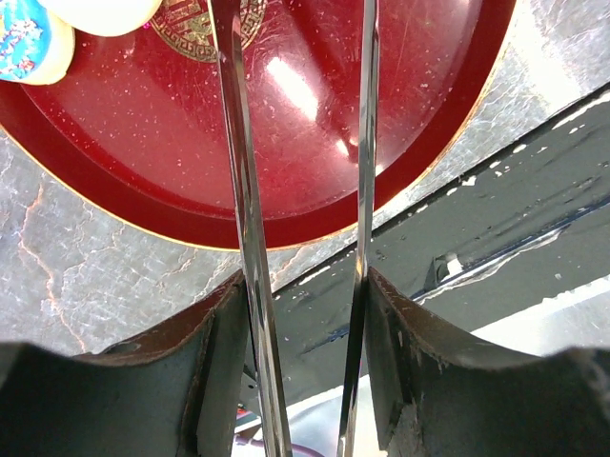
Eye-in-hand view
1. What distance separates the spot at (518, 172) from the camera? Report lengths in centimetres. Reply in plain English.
The estimated depth of the spot at (518, 172) from the camera is 21.8 centimetres.
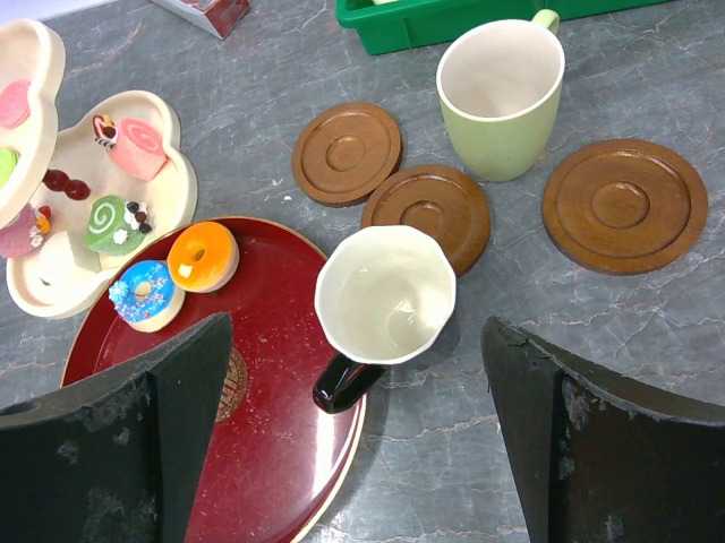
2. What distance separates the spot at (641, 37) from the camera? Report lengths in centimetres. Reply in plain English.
The estimated depth of the spot at (641, 37) from the camera is 37.8 centimetres.
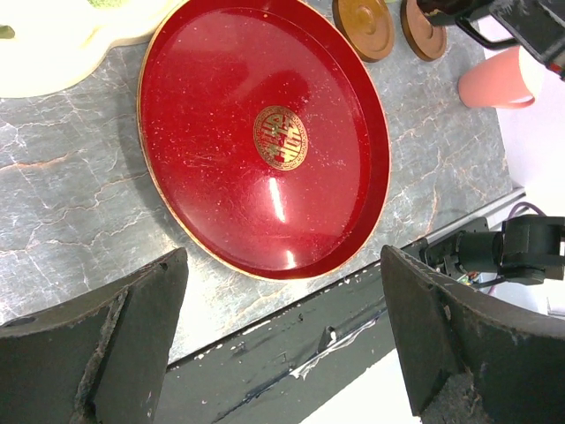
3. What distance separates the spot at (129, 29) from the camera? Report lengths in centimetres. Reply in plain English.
The estimated depth of the spot at (129, 29) from the camera is 27.8 centimetres.
